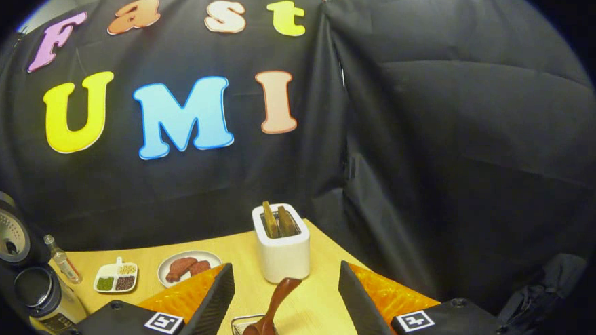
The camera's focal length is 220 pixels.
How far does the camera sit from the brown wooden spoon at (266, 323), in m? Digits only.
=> 0.26
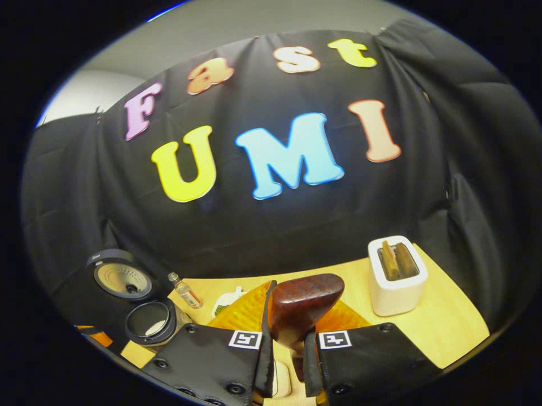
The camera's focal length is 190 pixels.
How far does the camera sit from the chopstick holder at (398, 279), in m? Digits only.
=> 0.28
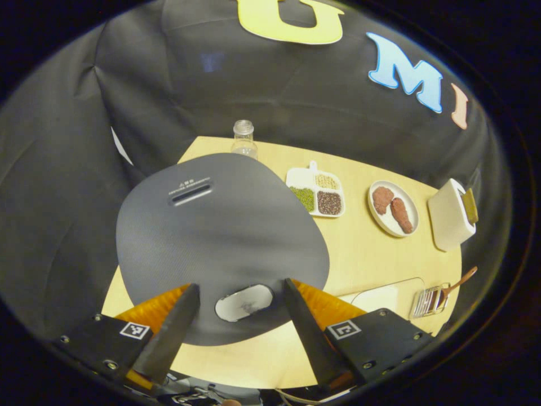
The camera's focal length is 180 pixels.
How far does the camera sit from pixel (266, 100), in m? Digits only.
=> 0.51
